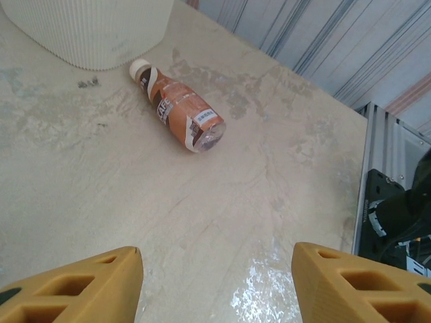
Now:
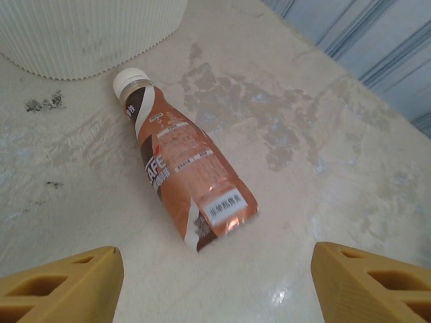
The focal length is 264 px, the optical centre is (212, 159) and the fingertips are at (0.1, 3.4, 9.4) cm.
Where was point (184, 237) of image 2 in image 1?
[184, 141]
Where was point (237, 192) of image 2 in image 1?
[211, 110]
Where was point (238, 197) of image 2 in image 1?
[212, 112]
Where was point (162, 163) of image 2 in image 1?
[168, 101]
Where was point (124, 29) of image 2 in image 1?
[135, 36]
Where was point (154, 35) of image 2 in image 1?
[150, 42]
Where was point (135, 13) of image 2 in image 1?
[140, 26]
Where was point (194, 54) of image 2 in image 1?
[175, 54]
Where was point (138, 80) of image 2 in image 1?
[146, 64]
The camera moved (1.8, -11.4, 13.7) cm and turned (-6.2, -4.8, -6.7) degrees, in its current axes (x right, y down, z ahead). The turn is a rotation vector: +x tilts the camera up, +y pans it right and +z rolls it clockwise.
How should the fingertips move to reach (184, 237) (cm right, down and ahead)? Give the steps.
Same point in image 1: (184, 141)
Lens distortion: small
Corrected for the turn = (184, 141) rotated by (6.2, 4.8, 6.7) degrees = (210, 110)
Parallax in y = 110 − 237 = -127 px
Pixels from centre = 110 − 159 = -49 px
Depth = (focal length × move down − pixels from centre × move ahead) ÷ parallax = (264 × (-11.4) − (-49) × 13.7) ÷ (-127) = (-3009.6 − (-671.3)) ÷ (-127) = -2338.3 ÷ (-127) = 18.4 cm
Right of the camera = (x − centre x) × depth ÷ focal length = (184 − 212) × 18.4 ÷ 264 = -2.0 cm
Down from the camera = (y − centre y) × depth ÷ focal length = (237 − 159) × 18.4 ÷ 264 = 5.4 cm
From the fingertips = (right, down, depth) − fingertips = (-2.0, 5.4, 18.4) − (0.1, 3.4, 9.4) = (-2.1, 2.0, 9.0) cm
Would the fingertips close on that exact spot? no
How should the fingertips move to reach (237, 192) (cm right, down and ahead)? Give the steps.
Same point in image 1: (211, 110)
Lens distortion: small
Corrected for the turn = (211, 110) rotated by (6.2, 4.8, 6.7) degrees = (241, 81)
Parallax in y = 81 − 192 = -111 px
Pixels from centre = 81 − 159 = -78 px
Depth = (focal length × move down − pixels from centre × move ahead) ÷ parallax = (264 × (-11.4) − (-78) × 13.7) ÷ (-111) = (-3009.6 − (-1068.6)) ÷ (-111) = -1941 ÷ (-111) = 17.5 cm
Right of the camera = (x − centre x) × depth ÷ focal length = (237 − 212) × 17.5 ÷ 264 = 1.7 cm
Down from the camera = (y − centre y) × depth ÷ focal length = (192 − 159) × 17.5 ÷ 264 = 2.2 cm
From the fingertips = (right, down, depth) − fingertips = (1.7, 2.2, 17.5) − (0.1, 3.4, 9.4) = (1.6, -1.2, 8.1) cm
Would the fingertips close on that exact spot? no
